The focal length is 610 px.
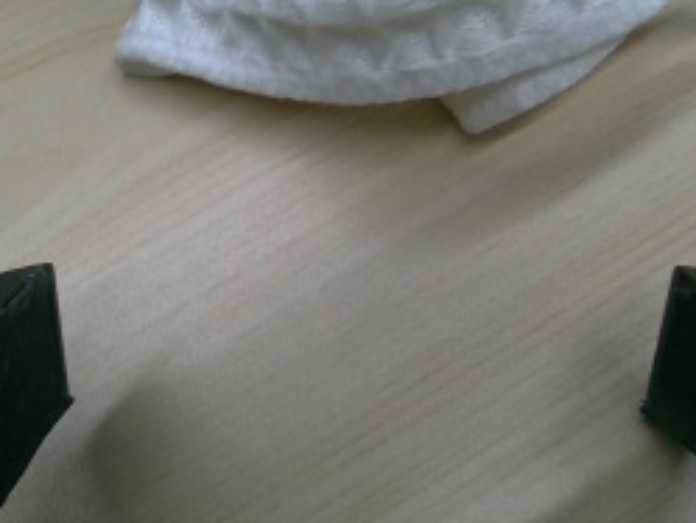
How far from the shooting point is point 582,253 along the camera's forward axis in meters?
0.114

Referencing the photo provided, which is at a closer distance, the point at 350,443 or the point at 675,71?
the point at 350,443

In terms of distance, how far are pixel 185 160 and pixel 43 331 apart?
52 mm

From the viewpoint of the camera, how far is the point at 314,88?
0.389 ft

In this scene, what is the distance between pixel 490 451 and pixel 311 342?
0.035m

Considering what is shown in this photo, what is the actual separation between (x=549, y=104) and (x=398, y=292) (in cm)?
5.2

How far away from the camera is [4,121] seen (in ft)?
0.419

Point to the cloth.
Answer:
(437, 4)

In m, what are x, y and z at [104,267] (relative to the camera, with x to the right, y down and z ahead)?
(-0.047, 0.001, 0.113)

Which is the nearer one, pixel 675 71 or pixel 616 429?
pixel 616 429

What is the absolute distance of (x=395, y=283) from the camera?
11.3 centimetres

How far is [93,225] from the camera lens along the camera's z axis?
11.7cm

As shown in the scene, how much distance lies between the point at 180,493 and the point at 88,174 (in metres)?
0.066

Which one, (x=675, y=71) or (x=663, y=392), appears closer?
(x=663, y=392)

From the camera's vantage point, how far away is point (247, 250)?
11.4 centimetres

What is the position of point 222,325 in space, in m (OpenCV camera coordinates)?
(-0.023, 0.012, 0.109)

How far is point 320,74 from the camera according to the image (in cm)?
11.7

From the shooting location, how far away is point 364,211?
11.7cm
